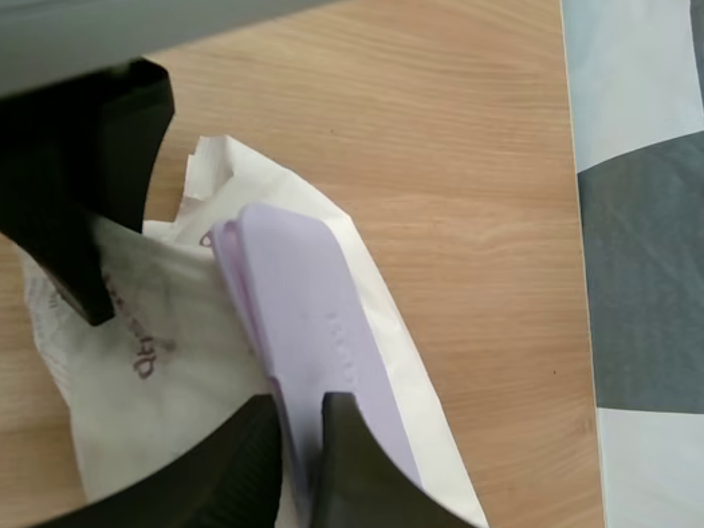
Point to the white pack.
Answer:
[152, 408]

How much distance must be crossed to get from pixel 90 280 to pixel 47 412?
6.8 cm

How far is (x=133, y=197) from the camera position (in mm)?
151

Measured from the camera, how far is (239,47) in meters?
0.238

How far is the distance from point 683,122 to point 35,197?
12.45 inches

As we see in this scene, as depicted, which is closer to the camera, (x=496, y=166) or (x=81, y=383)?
(x=81, y=383)

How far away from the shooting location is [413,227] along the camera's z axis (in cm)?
27.1

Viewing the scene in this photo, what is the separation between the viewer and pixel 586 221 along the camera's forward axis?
0.332 m

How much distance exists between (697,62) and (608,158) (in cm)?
6.8

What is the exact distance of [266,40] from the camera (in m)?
0.245

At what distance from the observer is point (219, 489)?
0.071 meters

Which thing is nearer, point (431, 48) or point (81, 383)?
point (81, 383)

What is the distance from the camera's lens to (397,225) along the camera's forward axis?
0.266 metres

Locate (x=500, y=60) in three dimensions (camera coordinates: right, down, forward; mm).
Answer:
(92, -126, 320)

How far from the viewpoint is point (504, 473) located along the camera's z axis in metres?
0.277

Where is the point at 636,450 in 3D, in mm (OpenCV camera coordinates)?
(169, 111, 301)

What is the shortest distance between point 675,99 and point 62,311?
32.4 centimetres

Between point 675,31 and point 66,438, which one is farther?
point 675,31

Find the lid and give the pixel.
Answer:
(314, 308)
